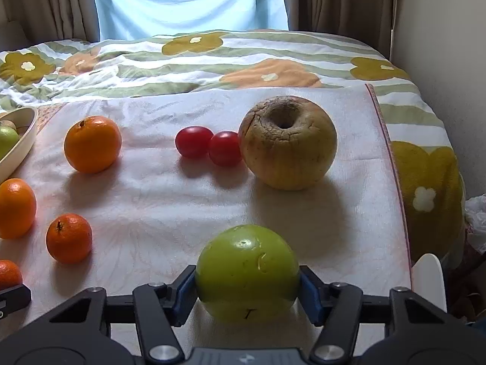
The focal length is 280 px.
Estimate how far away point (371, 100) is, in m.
0.293
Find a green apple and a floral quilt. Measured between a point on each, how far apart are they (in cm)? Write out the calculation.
Green apple: pixel (247, 269), depth ≈ 11.1 cm
Floral quilt: pixel (57, 72), depth ≈ 99.9 cm
Offset in the image plane ≈ 110.9 cm
Depth offset = 99.9 - 11.1 = 88.8 cm
Straight-line distance = √(offset in the image plane² + depth offset²) = √(110.9² + 88.8²) = 142.1 cm
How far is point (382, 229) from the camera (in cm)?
17.9
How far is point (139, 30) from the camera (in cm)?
133.7
